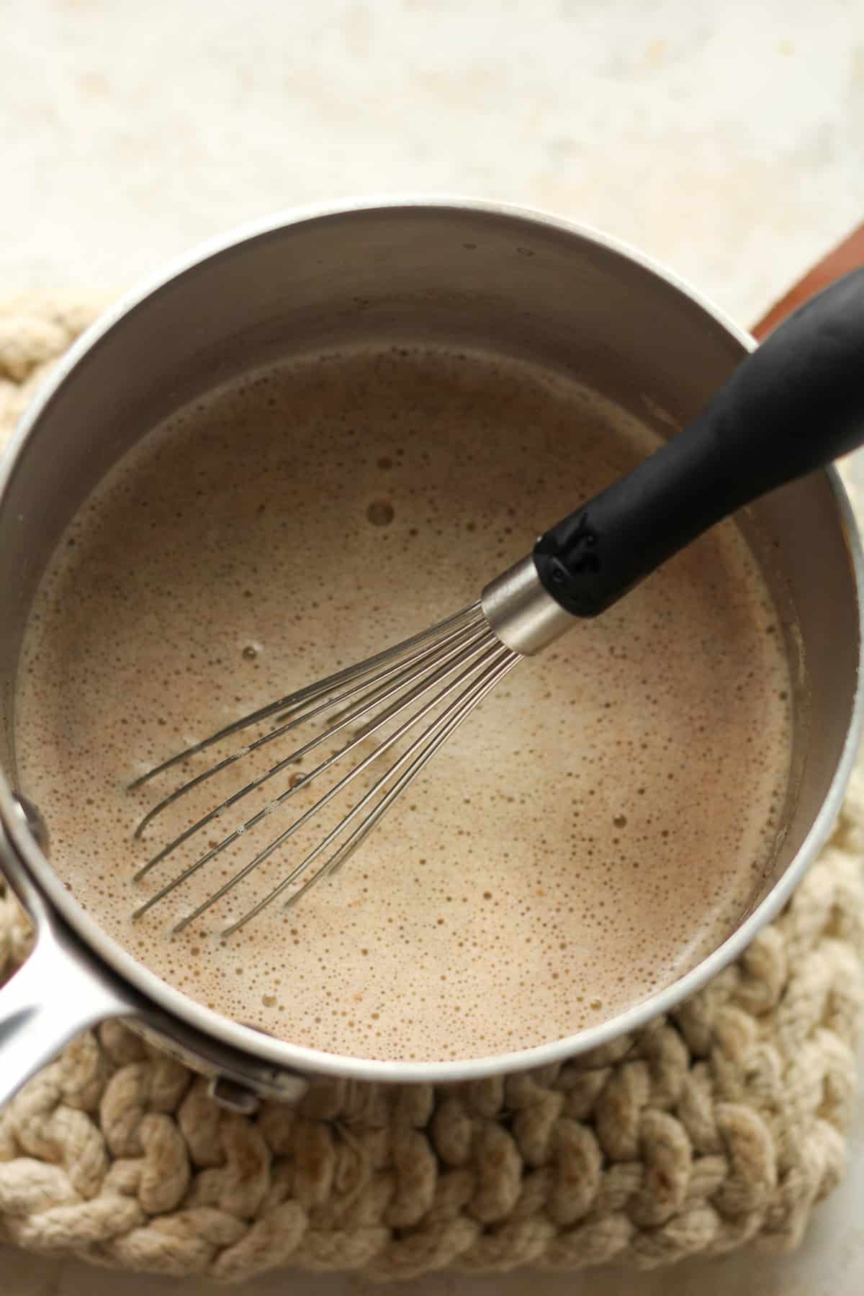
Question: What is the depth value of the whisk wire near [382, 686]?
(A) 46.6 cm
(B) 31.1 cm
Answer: (A)

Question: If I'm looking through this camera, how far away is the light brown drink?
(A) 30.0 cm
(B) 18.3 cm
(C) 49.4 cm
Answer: (C)

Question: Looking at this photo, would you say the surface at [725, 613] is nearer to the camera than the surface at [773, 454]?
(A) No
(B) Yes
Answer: (A)

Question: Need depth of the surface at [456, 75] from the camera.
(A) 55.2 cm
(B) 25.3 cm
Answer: (A)

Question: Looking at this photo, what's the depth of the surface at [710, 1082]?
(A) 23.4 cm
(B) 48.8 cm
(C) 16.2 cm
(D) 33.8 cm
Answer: (B)

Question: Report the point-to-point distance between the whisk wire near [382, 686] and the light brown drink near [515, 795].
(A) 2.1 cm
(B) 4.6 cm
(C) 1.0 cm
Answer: (B)

